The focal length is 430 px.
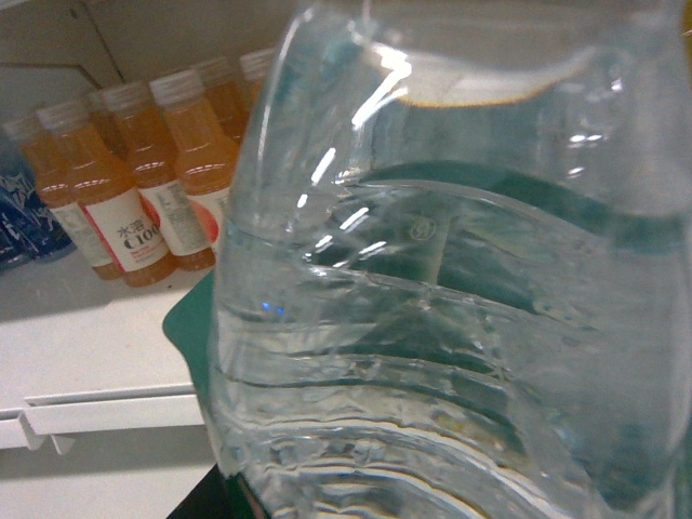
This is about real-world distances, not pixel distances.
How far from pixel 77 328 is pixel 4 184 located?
26.3cm

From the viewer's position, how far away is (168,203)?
436 mm

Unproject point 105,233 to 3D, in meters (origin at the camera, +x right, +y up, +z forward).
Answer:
(-0.257, 0.040, 0.444)

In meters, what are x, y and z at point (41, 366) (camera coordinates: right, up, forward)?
(-0.306, -0.093, 0.420)

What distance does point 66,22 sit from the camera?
0.478 m

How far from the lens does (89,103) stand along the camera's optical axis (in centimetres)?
42.5

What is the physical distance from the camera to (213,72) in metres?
0.368

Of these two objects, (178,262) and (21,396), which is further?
(178,262)

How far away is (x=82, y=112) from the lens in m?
0.411

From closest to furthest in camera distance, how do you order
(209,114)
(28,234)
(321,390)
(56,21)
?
(321,390), (209,114), (56,21), (28,234)

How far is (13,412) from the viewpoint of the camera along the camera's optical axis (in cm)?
37.5

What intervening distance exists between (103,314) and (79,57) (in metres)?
0.299

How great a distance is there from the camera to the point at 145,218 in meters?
0.457

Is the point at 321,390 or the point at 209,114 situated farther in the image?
the point at 209,114

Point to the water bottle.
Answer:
(454, 293)

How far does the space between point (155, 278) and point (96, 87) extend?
24.6 centimetres

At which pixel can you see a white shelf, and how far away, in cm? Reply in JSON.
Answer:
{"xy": [98, 336], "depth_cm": 42.0}

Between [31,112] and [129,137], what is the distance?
9.8cm

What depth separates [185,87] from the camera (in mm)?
349
